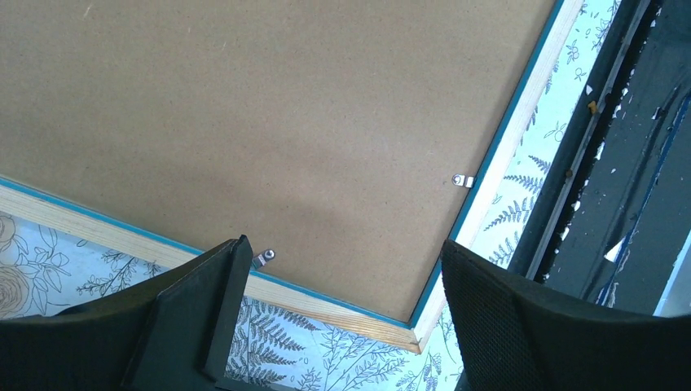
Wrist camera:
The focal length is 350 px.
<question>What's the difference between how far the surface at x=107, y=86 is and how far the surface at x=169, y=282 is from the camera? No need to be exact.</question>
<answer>11 cm.</answer>
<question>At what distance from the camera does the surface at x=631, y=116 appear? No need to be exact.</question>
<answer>29 cm.</answer>
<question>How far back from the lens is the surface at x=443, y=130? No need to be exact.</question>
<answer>25 cm.</answer>
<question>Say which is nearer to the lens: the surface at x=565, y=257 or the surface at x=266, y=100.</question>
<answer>The surface at x=266, y=100.</answer>
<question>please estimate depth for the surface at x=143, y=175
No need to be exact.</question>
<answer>21 cm.</answer>
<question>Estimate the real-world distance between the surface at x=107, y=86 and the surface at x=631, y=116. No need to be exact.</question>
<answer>39 cm.</answer>
